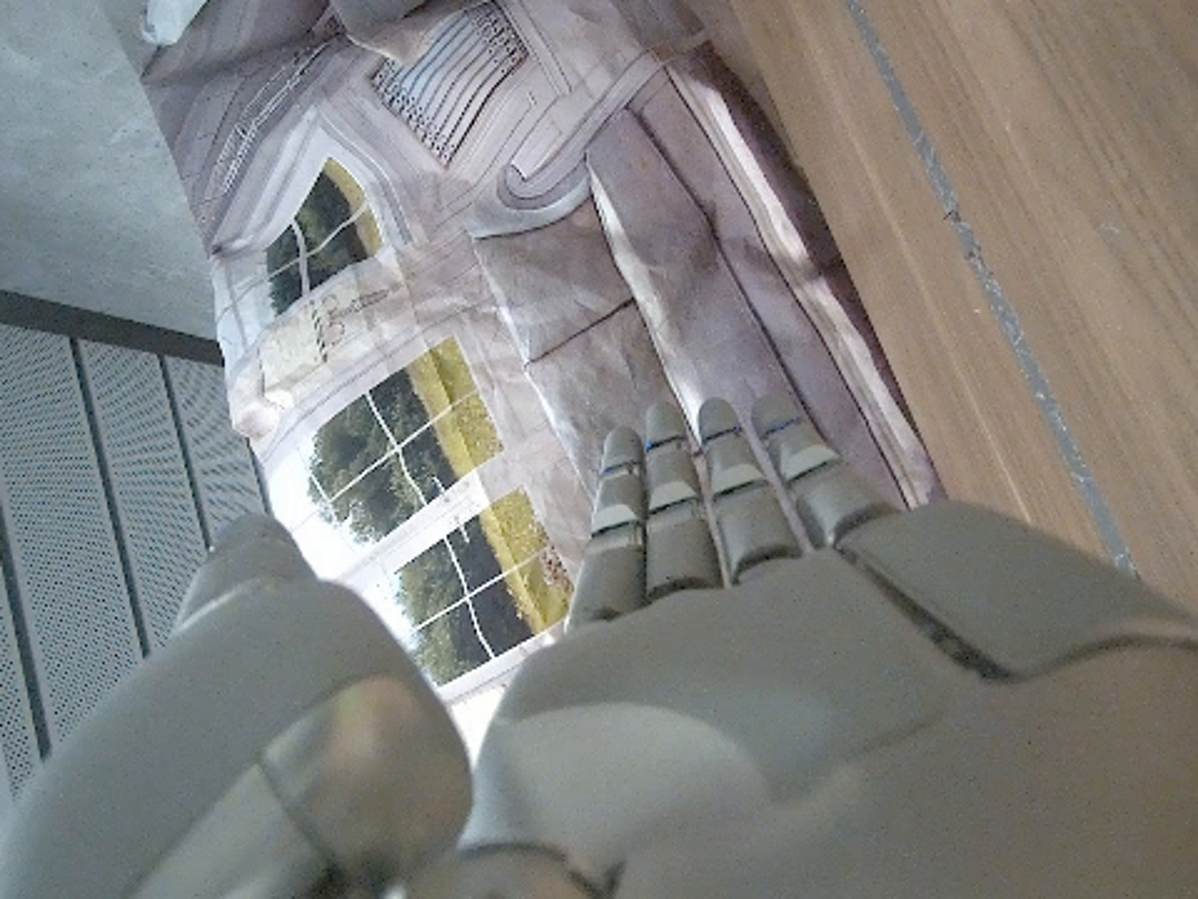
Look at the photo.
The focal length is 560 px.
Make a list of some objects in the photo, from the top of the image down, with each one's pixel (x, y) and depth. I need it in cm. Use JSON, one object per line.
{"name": "grey perforated metal panel", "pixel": [220, 463], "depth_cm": 147.5}
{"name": "grey perforated metal panel", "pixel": [163, 543], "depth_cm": 128.8}

